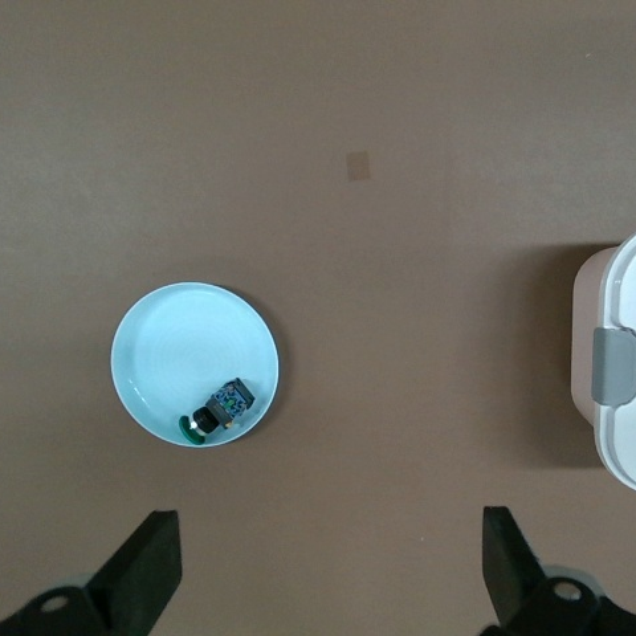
Q: Measure the width of the blue plate from the image. Measure in inches. Tell me briefly.
A: The breadth of the blue plate is about 7.4 inches.
